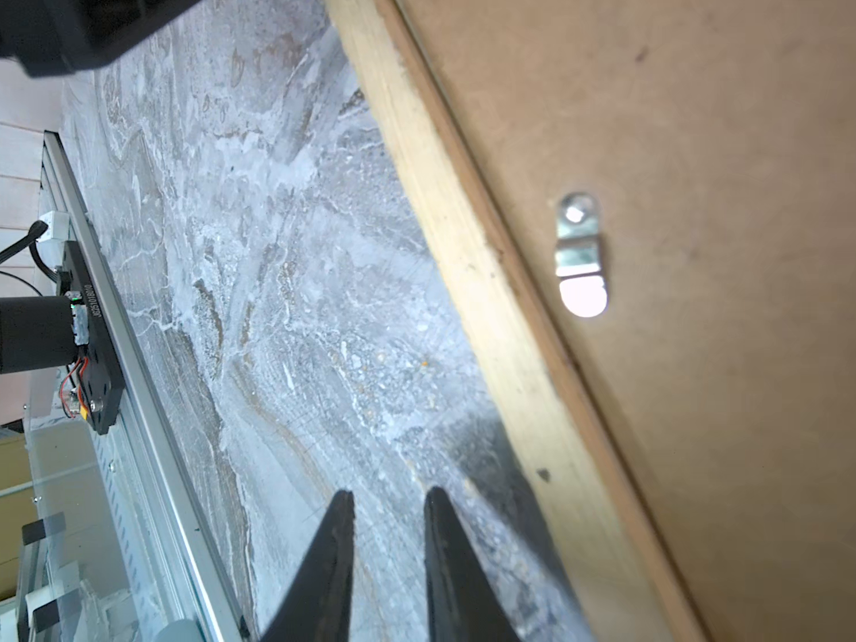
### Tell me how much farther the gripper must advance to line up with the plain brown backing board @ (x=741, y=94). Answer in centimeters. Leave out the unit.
0.6

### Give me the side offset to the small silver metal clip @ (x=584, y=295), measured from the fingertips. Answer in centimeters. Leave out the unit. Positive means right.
4.1

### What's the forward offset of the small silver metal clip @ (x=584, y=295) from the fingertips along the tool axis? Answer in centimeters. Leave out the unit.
0.6

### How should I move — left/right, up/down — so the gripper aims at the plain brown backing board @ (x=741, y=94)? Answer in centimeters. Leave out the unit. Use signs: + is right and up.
(5.8, 8.6)

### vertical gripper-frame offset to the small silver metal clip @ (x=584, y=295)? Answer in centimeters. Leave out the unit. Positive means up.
5.2

